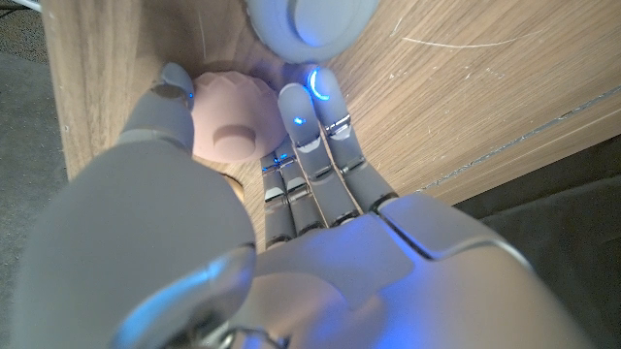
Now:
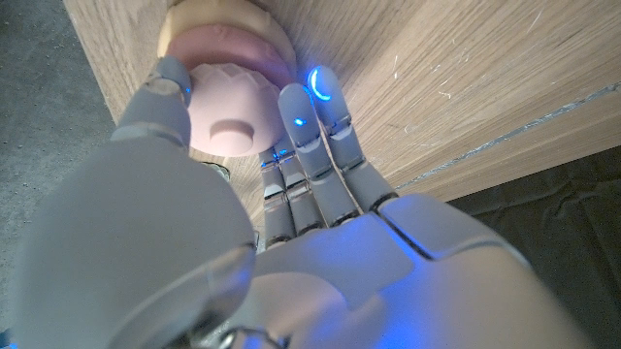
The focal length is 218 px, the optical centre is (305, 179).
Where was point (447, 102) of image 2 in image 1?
hidden
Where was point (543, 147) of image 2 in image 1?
hidden
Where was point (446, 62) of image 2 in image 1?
hidden
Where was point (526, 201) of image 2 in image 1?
hidden
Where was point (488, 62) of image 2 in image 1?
hidden
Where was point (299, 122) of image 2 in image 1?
moved
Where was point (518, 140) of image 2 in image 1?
hidden
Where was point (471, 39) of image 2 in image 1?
hidden
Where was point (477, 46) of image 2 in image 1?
hidden
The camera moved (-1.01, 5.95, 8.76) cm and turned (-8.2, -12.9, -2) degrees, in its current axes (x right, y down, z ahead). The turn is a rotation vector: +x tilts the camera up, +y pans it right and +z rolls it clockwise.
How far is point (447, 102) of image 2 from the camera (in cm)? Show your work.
Same point in image 1: hidden, so can't triangulate
Depth by eye ≈ 22.7 cm
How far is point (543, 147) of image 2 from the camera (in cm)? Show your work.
Same point in image 1: hidden, so can't triangulate
Depth by eye ≈ 35.2 cm
